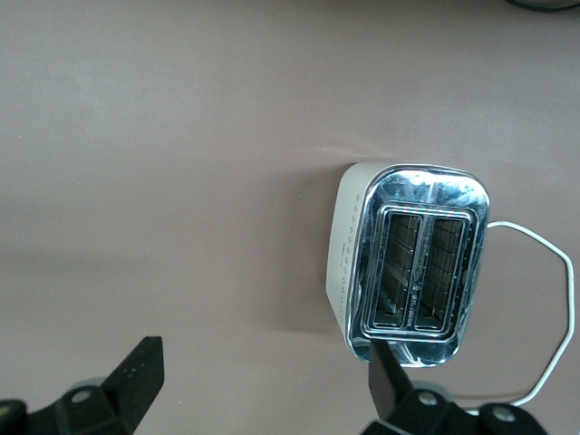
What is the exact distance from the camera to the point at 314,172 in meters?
0.560

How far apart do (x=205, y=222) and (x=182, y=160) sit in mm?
102

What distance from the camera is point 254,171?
21.78 inches

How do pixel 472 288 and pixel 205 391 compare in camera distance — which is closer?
pixel 472 288

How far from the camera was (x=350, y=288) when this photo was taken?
1.373 ft

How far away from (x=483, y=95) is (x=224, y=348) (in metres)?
0.599

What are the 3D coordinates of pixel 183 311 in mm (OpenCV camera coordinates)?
(-183, 155, 588)

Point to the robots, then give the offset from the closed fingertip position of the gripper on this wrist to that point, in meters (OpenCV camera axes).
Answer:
(134, 384), offset (-0.045, -0.002, -0.042)

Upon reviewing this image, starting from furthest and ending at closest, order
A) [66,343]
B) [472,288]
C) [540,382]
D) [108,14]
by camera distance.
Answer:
[540,382]
[66,343]
[108,14]
[472,288]

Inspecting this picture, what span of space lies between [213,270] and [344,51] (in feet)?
1.318

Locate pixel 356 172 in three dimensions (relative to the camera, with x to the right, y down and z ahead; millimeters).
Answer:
(91, -66, 499)

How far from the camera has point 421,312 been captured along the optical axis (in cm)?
45.5

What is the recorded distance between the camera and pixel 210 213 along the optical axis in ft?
1.839

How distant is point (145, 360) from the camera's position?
132 mm

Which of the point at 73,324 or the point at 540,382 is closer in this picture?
the point at 73,324

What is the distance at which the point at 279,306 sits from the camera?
1.963ft

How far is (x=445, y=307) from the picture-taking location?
43.3cm

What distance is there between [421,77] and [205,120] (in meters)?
0.342
